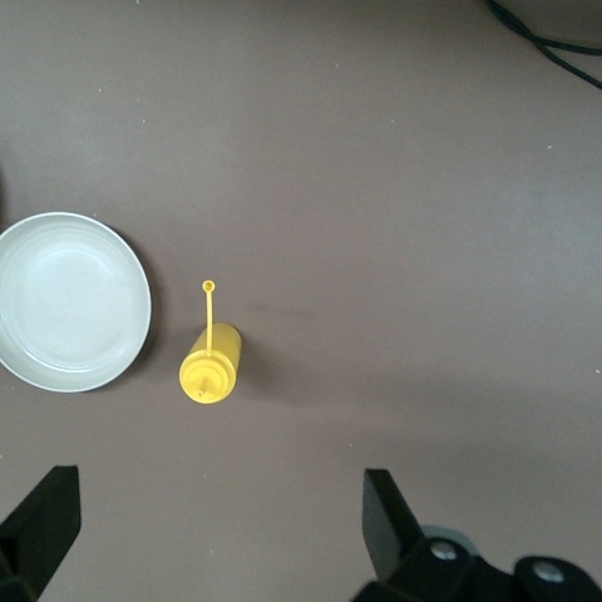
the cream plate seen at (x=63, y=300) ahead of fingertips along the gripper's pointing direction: 0.390 m
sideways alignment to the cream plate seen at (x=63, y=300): left by 0.206 m
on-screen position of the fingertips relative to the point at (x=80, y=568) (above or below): above
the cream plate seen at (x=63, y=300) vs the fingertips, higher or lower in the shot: higher
